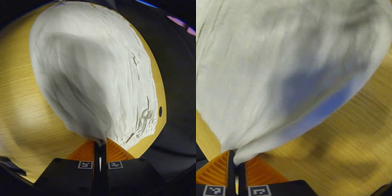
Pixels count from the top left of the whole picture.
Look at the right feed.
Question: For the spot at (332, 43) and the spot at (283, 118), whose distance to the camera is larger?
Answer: The spot at (283, 118).

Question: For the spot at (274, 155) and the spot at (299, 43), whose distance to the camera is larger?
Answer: The spot at (274, 155).

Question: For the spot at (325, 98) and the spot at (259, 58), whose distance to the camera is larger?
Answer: The spot at (259, 58).

